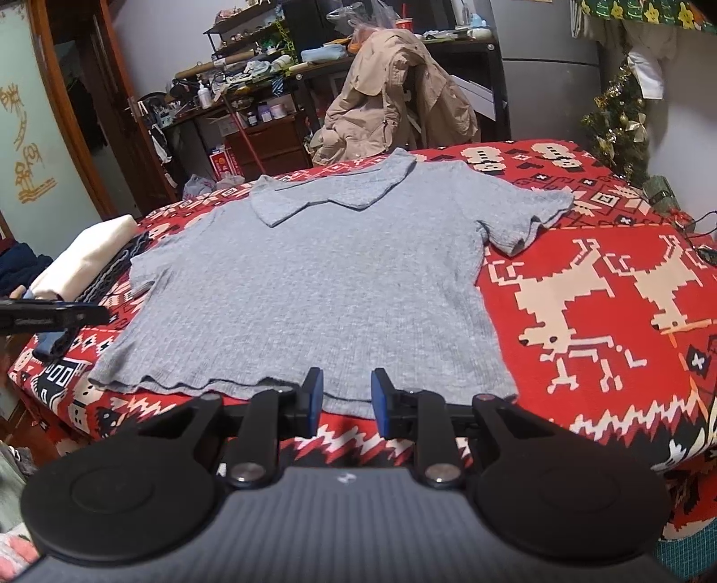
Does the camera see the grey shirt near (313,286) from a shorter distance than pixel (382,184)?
Yes.
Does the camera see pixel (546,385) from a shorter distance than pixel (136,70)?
Yes.
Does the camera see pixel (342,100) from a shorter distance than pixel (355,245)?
No.
